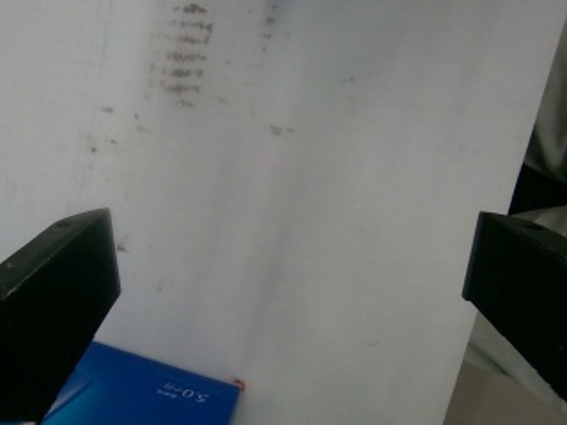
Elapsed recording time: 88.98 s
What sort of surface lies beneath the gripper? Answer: It is a flat, whitish surface with some dirty marks on it.
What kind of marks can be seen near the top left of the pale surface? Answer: Dark brownish smudges
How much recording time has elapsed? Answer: 88.98 s
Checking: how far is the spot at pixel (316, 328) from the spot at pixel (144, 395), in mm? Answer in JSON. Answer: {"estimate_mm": 124}
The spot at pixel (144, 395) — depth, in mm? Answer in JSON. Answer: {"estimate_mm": 242}
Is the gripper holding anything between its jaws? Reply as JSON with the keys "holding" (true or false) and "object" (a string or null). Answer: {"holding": false, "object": null}
